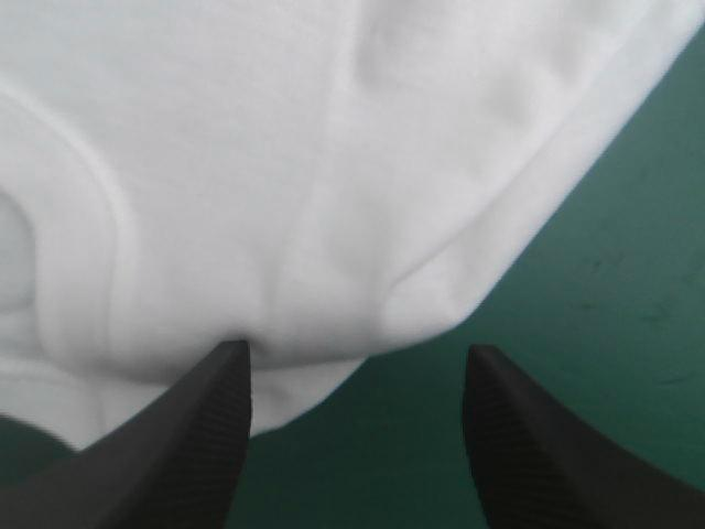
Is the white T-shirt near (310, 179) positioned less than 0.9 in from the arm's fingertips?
no
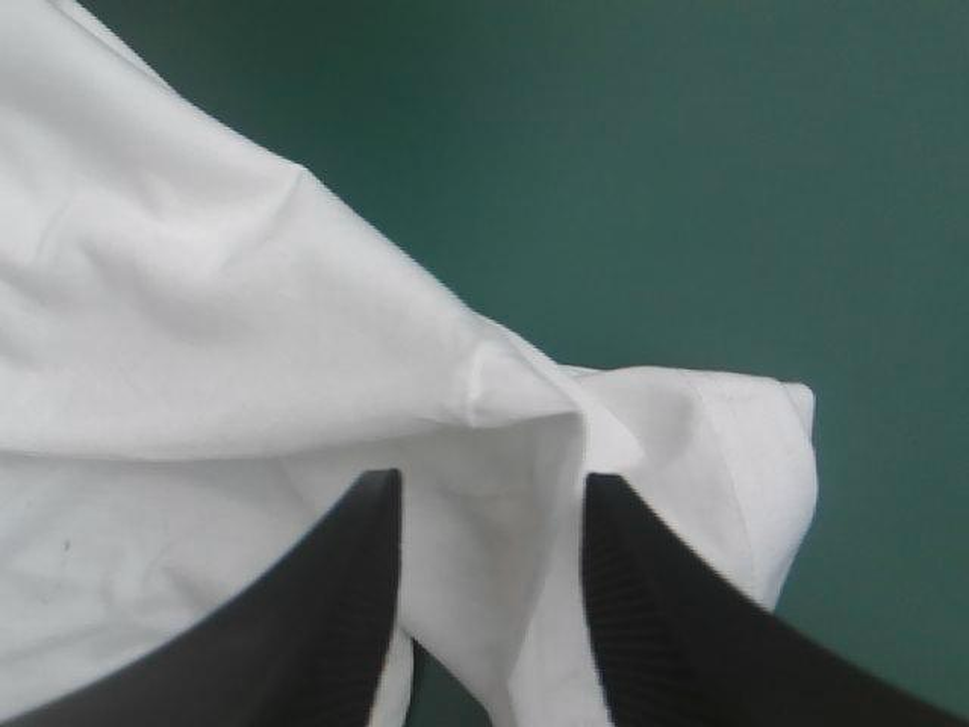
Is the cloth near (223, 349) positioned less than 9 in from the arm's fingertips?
yes
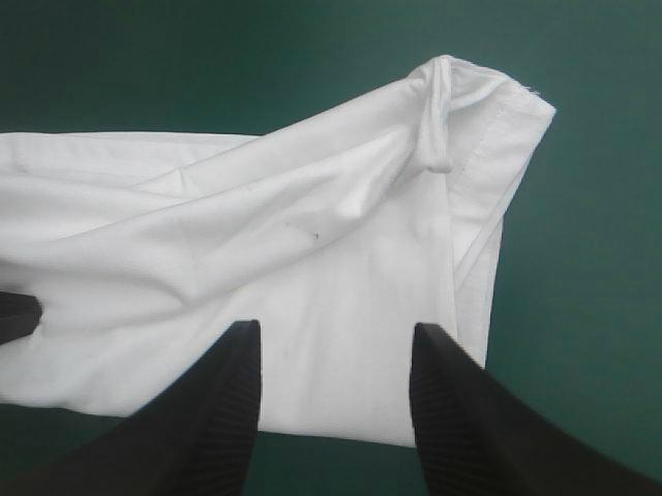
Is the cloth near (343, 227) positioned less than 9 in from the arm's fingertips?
yes
